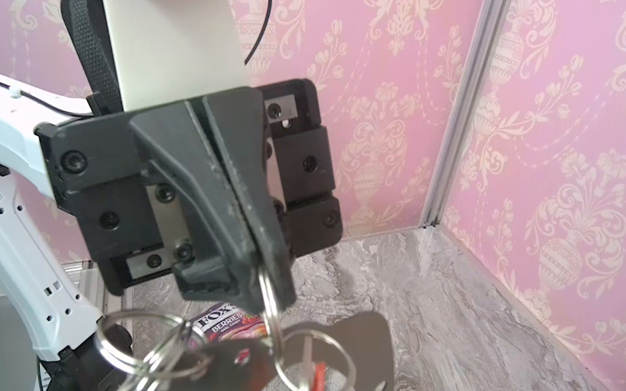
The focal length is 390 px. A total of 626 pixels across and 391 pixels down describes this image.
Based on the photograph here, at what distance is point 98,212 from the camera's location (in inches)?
5.52

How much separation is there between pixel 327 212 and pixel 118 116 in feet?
0.282

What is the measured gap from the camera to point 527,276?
0.801m

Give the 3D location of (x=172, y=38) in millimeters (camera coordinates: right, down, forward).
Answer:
(-51, -53, 143)

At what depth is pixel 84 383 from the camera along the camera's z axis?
0.422m

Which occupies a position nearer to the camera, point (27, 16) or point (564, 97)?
point (27, 16)

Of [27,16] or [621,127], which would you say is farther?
[621,127]

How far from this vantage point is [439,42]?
2.666 ft

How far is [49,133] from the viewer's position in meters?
0.130

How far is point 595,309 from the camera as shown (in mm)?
679

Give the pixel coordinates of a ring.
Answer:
[316, 362]

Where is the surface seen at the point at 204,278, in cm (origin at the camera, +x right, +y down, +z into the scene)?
(-3.7, 2.7, 13.2)

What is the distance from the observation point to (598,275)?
670mm

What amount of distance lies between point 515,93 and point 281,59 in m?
0.468

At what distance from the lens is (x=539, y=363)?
26.59 inches

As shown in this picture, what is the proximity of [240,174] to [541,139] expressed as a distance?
2.607 ft

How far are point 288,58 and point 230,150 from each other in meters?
0.645

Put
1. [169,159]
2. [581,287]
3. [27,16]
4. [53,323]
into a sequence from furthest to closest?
[581,287]
[27,16]
[53,323]
[169,159]
